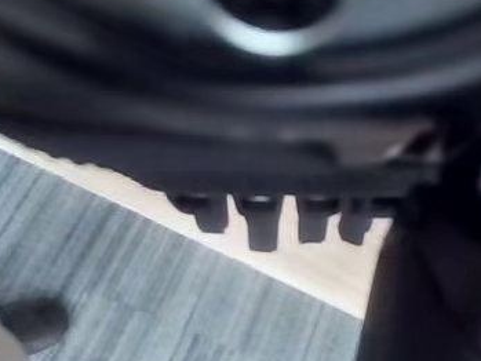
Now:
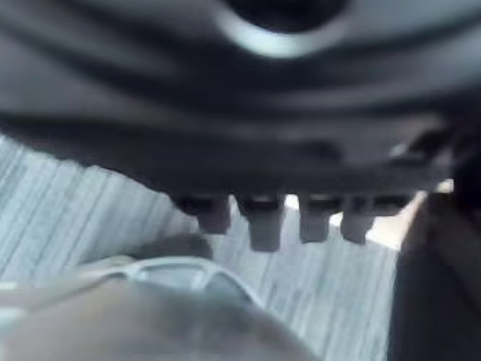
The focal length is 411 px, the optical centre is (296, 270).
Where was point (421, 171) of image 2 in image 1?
on the gripper
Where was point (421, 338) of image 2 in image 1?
on the gripper
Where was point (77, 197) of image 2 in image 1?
out of view
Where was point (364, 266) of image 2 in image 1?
[297, 320]
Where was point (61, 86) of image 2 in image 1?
moved
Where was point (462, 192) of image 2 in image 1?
on the gripper
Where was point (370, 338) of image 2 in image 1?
out of view
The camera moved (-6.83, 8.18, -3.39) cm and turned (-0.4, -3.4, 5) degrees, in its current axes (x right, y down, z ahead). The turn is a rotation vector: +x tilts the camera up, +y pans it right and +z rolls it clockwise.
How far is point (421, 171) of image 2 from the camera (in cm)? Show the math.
Same point in image 1: it moves with the camera, so can't triangulate
Depth ≈ 6.0 cm
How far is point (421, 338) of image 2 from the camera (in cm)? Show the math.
Same point in image 1: it moves with the camera, so can't triangulate
Depth ≈ 6.1 cm
